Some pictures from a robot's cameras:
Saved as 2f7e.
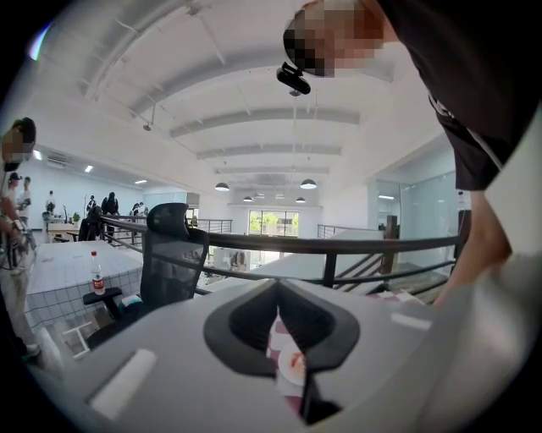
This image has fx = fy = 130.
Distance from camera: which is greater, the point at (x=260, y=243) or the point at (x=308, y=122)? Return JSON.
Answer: {"value": "point at (x=308, y=122)"}
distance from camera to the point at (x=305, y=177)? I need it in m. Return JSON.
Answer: {"value_m": 5.66}
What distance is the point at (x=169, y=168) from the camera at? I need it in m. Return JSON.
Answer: {"value_m": 3.30}
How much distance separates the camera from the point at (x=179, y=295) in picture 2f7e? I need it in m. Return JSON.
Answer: {"value_m": 0.46}
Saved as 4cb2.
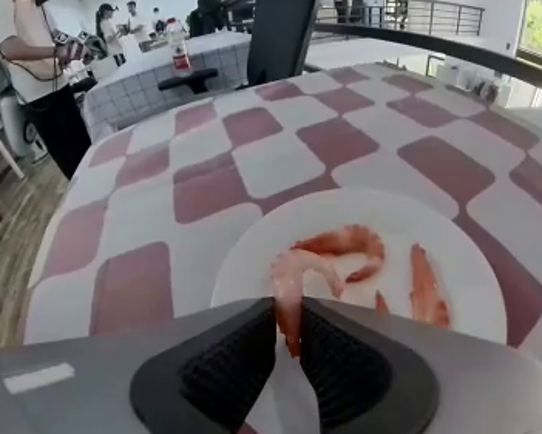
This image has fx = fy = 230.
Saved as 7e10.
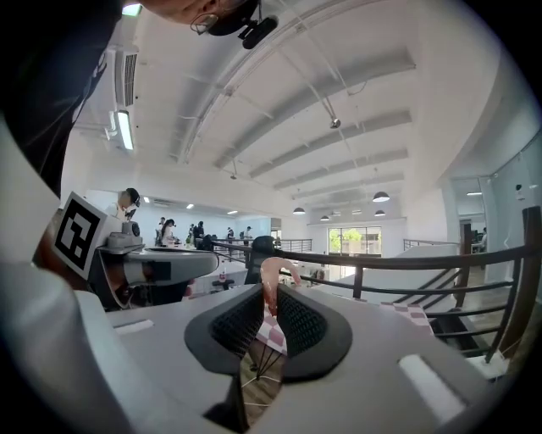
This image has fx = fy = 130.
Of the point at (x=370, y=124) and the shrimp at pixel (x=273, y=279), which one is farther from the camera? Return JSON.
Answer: {"value": "point at (x=370, y=124)"}
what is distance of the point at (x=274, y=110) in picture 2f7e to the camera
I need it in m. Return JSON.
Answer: {"value_m": 2.65}
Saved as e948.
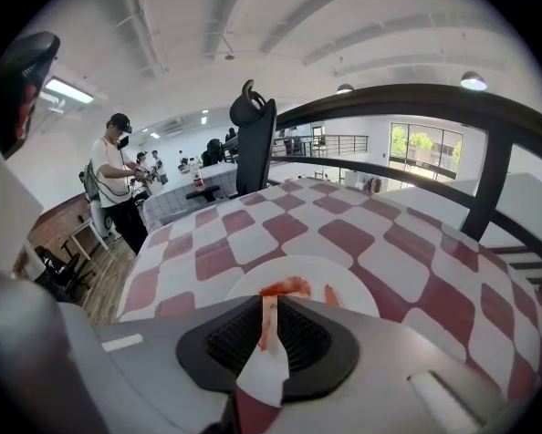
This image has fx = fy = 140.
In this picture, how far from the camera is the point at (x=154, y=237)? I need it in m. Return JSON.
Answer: {"value_m": 0.30}
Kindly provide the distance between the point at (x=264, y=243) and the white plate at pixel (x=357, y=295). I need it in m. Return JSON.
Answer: {"value_m": 0.15}
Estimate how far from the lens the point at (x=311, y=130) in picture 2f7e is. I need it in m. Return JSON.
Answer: {"value_m": 3.13}
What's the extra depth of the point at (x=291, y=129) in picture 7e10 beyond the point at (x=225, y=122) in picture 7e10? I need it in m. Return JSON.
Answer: {"value_m": 0.38}
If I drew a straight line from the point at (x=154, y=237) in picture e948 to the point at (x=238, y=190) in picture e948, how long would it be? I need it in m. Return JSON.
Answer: {"value_m": 0.62}
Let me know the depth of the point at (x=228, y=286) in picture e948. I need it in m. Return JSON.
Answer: {"value_m": 0.16}
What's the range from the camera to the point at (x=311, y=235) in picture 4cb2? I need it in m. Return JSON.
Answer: {"value_m": 0.14}
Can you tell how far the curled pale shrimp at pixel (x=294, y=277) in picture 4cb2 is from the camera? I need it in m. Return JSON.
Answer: {"value_m": 0.12}
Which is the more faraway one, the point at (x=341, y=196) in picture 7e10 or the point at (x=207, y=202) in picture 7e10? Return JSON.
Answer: {"value": "point at (x=341, y=196) in picture 7e10"}
